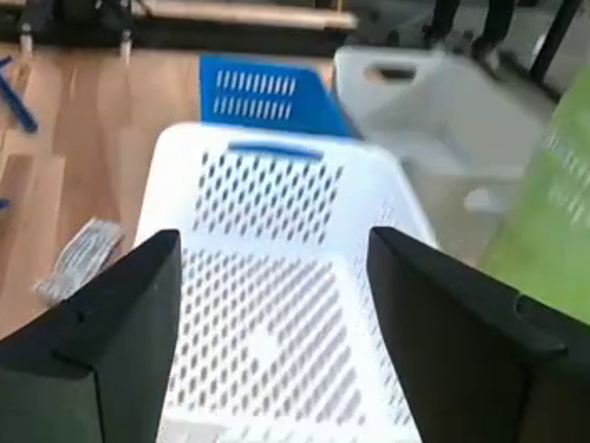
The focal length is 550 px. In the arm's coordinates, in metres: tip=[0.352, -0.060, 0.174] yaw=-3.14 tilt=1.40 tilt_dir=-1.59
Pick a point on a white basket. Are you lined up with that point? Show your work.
White basket: at (270, 239)
Spot straight below the gripper: below the image
Error right in the image ≈ 0.035 m
Error up in the image ≈ 0.212 m
Image right, in the arm's axes = (cos(yaw), sin(yaw)) = (cos(-3.14), sin(-3.14)) = (-1.000, -0.002)
Image up, in the arm's axes = (-sin(yaw), cos(yaw)) = (0.002, -1.000)
Move = error right × image right + error up × image up = 0.035 × (-1.000, -0.002) + 0.212 × (0.002, -1.000) = (-0.035, -0.212) m
Goal = tip + move = (0.352, -0.060) + (-0.035, -0.212) = (0.317, -0.272) m
Length of the move = √((-0.035)² + (-0.212)²) = 0.215 m
Lined up (within 0.02 m)? 0.215 ≥ 0.02, so no
